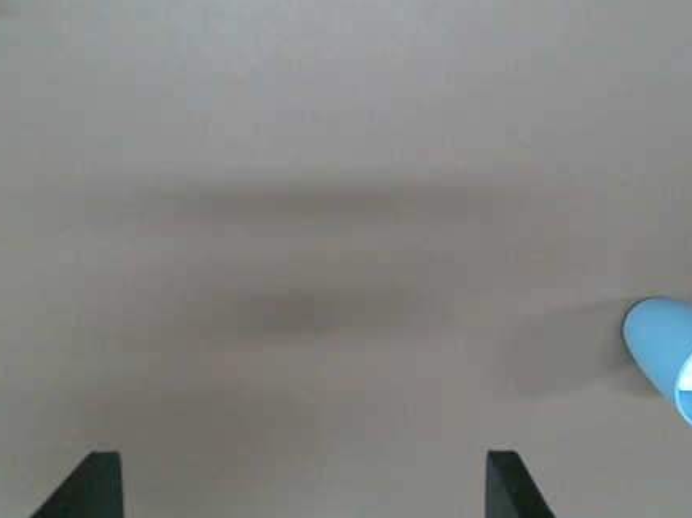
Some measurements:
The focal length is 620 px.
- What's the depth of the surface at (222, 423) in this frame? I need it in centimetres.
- 54.4 cm
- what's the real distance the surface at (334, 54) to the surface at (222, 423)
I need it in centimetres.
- 32.4 cm
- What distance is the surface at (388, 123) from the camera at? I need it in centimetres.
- 47.4 cm
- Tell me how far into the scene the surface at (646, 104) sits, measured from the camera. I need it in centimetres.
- 48.2 cm
